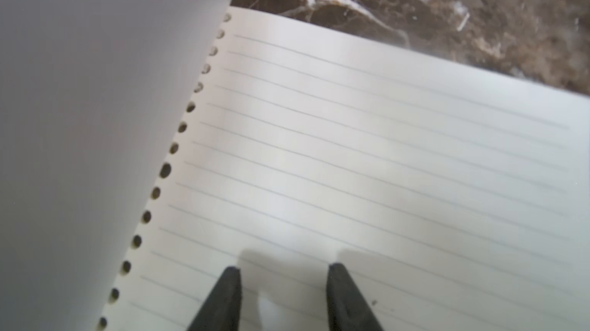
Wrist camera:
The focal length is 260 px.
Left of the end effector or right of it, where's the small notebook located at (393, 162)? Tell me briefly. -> To reach the small notebook located at (393, 162), the hand has to go right.
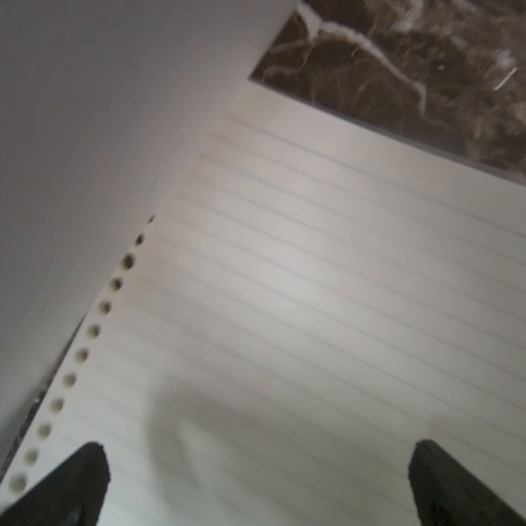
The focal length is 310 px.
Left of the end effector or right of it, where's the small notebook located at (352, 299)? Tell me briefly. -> To reach the small notebook located at (352, 299), the hand has to go right.
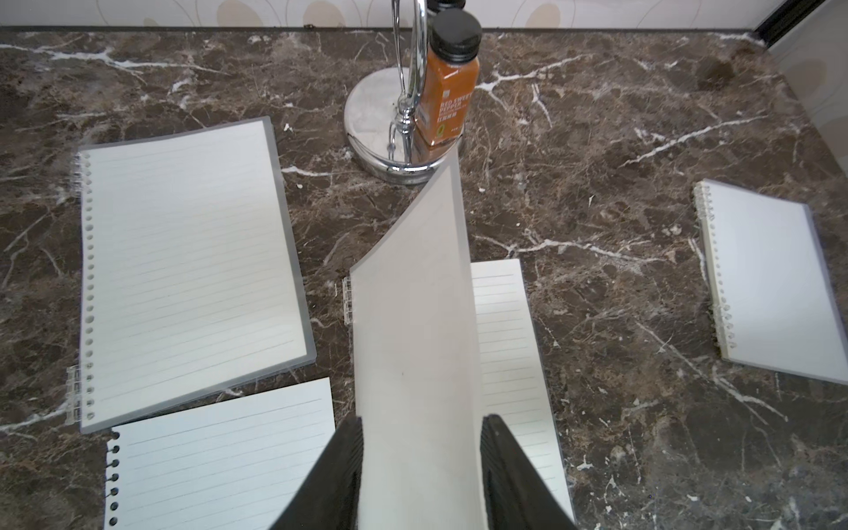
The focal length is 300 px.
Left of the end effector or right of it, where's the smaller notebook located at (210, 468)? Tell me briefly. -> To reach the smaller notebook located at (210, 468), the hand has to go left.
